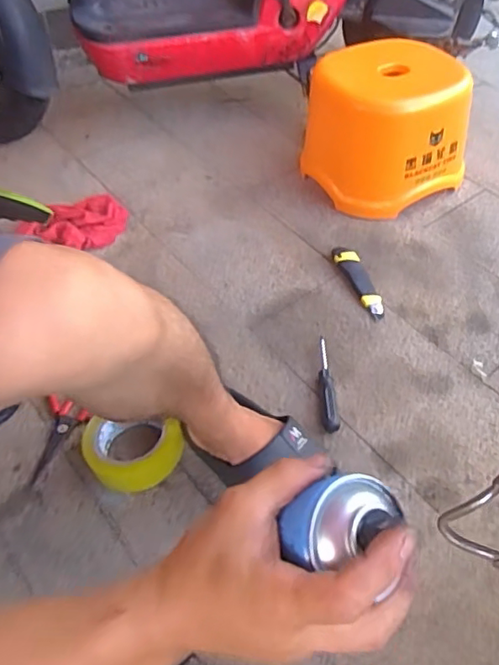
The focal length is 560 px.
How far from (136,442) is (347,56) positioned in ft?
2.452

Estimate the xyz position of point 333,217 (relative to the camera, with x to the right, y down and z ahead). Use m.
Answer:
(0.167, -0.224, 1.032)

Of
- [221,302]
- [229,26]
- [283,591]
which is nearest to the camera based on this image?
[283,591]

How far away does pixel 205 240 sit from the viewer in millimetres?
1021

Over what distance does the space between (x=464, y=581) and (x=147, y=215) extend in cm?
79.4

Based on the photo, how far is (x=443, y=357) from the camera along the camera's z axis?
0.820 m

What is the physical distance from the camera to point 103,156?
1.200 m

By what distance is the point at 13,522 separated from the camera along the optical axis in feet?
2.434

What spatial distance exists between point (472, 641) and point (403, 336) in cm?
41.3

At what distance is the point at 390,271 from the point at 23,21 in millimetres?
763

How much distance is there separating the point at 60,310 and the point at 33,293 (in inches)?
0.69

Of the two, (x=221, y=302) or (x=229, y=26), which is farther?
(x=229, y=26)

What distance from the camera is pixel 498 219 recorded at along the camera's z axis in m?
1.001

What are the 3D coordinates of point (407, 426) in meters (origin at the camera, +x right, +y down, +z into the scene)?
(0.226, 0.124, 0.761)

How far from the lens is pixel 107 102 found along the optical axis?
4.421 ft

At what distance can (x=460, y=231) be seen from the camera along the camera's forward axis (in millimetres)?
993

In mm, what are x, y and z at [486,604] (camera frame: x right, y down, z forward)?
(269, 297, 612)

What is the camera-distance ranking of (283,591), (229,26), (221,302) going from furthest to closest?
(229,26) > (221,302) > (283,591)

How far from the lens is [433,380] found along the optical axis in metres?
0.795

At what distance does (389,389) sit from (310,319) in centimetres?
17.3

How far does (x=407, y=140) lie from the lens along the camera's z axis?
2.992 feet

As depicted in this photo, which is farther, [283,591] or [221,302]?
[221,302]
